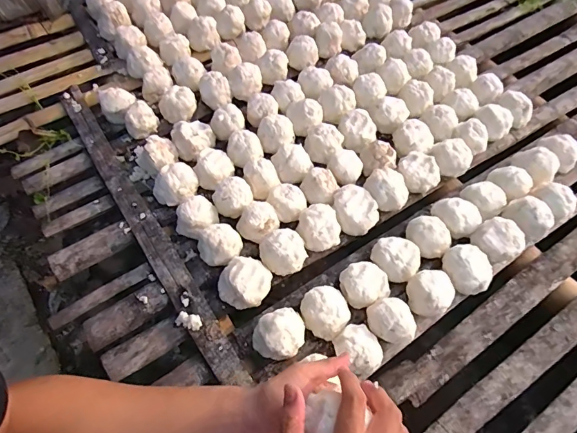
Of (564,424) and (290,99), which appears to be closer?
(564,424)

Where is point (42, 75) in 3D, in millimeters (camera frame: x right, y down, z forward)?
(-526, -303, 838)

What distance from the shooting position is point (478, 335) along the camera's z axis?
2.229ft

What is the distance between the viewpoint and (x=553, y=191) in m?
0.758

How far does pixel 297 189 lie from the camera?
29.01 inches

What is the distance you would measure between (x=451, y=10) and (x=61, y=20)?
0.975 metres

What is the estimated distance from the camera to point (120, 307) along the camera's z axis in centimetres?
63.8

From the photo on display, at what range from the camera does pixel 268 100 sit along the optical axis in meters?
0.811

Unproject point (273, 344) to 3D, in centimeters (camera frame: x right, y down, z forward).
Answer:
(-2.3, 18.4, 59.2)

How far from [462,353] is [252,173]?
44.8 centimetres

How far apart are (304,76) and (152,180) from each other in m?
0.381

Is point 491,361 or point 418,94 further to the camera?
point 418,94

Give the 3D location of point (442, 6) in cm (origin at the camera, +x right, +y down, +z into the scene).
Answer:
(40.0, -55.2, 112.6)

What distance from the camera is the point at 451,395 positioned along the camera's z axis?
63.7cm

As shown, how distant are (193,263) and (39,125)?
45.6 centimetres

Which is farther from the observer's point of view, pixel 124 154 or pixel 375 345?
pixel 124 154

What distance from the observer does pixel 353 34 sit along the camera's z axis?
3.137 feet

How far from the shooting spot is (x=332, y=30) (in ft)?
3.026

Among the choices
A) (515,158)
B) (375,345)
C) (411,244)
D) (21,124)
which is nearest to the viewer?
(375,345)

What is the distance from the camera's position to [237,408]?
0.388 metres

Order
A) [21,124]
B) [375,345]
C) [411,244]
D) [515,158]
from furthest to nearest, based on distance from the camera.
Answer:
1. [515,158]
2. [21,124]
3. [411,244]
4. [375,345]

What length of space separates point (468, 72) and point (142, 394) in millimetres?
884

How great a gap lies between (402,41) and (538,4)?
1.573 feet
